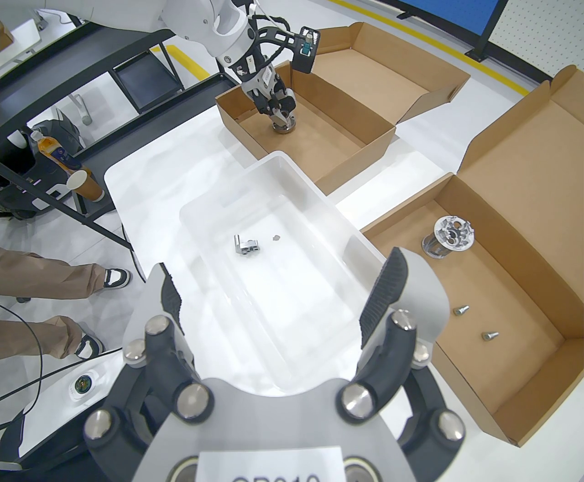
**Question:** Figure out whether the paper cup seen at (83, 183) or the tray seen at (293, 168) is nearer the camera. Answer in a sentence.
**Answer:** In the depth comparison of the tray seen at (293, 168) and the paper cup seen at (83, 183), the closer one is the tray.

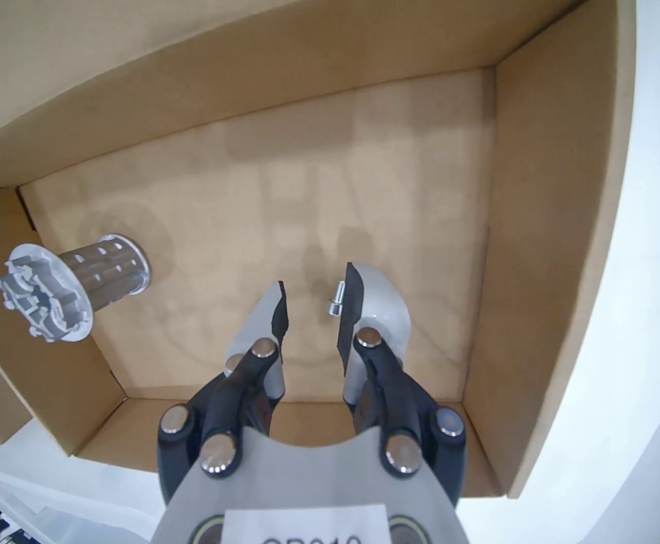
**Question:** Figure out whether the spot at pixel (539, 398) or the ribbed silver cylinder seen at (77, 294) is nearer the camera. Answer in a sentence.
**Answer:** In the depth comparison of the ribbed silver cylinder seen at (77, 294) and the spot at pixel (539, 398), the closer one is the spot at pixel (539, 398).

